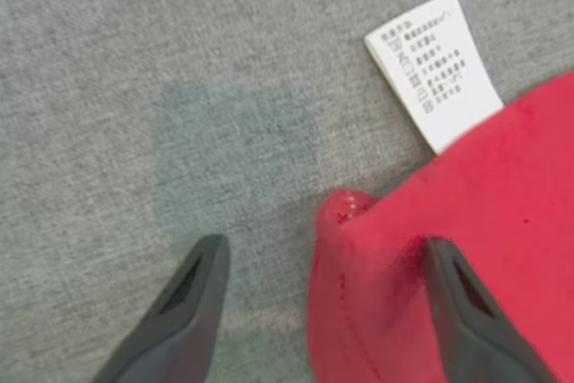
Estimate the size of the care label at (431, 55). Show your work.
Real size ≈ 3.3 cm
Edges: (406, 12), (472, 127)
Size in pixels = sqrt((472 - 406)^2 + (127 - 12)^2) = 133 px
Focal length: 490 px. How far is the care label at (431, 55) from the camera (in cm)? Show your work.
Distance from the camera = focal length * real size / size in pixels = 490 * 3.3 / 133 = 12.2 cm
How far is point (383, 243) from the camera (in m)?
0.12
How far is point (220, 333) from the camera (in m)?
0.12
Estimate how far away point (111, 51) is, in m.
0.11
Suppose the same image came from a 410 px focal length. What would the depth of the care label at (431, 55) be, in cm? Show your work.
Distance from the camera = focal length * real size / size in pixels = 410 * 3.3 / 133 = 10.2 cm
